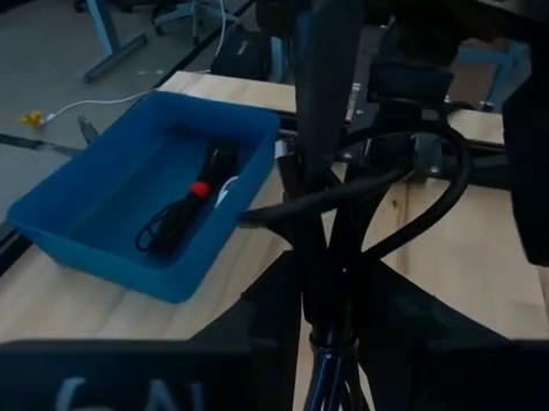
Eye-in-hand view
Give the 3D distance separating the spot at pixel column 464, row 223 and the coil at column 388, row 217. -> It comes to 9.2 centimetres.
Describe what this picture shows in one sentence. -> A dark gripper holds a bundle of black cables above a light wooden table, next to a blue tray with another black cable bundle in it.
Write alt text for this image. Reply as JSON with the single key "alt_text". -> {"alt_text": "Robot gripper holding black cables over a wooden table beside a blue tray containing a tied cable"}
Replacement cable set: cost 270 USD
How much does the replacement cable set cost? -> 270 USD
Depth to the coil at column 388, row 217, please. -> I'd say 43.7 centimetres.
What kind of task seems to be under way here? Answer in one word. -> Sorting
